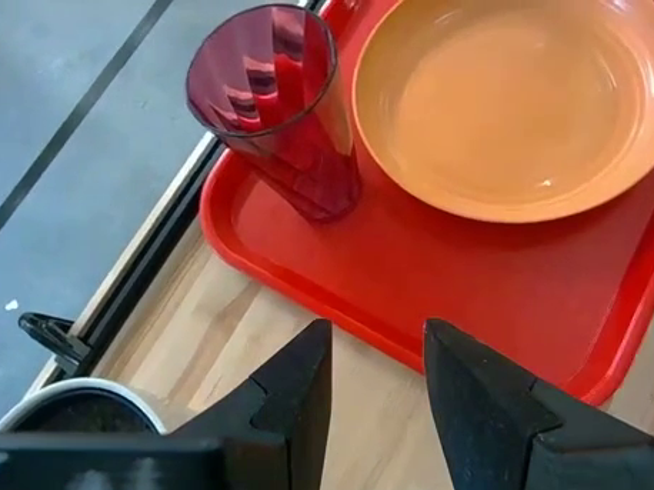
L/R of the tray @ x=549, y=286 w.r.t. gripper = right
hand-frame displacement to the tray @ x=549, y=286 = right by 142 mm, down by 78 mm, forward by 217 mm
